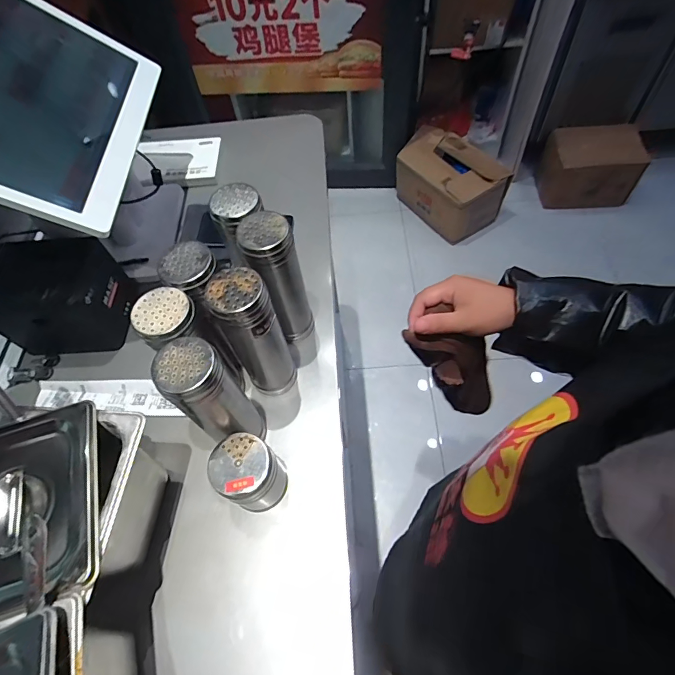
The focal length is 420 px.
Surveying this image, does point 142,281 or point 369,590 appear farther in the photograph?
point 369,590

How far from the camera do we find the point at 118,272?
0.66 metres

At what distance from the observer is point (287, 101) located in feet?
5.62

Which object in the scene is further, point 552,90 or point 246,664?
point 552,90

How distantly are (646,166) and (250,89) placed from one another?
1586mm

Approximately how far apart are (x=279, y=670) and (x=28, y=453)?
342mm

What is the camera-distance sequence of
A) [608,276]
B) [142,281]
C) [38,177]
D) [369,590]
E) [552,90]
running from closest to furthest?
[38,177], [142,281], [369,590], [552,90], [608,276]

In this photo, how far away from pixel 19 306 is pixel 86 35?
1.419ft

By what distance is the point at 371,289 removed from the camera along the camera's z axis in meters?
1.74

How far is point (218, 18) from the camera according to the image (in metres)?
1.46

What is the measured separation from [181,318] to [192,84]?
1676 millimetres

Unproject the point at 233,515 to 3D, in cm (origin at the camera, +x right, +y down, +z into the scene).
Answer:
(-12.6, 21.5, 50.6)

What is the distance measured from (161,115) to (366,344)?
4.355 feet

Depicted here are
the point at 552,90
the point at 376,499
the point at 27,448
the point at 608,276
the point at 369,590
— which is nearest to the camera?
the point at 27,448

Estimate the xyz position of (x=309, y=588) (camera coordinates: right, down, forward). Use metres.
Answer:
(-0.032, 0.286, 0.478)

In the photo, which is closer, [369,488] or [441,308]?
[441,308]

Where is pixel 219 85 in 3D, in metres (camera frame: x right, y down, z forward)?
(-0.473, -1.011, 1.680)

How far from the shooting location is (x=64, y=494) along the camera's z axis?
39.4cm

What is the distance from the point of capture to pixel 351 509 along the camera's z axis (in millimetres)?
1218

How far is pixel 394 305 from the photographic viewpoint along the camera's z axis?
1722 millimetres

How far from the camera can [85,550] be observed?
36.2 cm

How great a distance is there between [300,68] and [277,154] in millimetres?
759

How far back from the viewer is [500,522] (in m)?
0.26
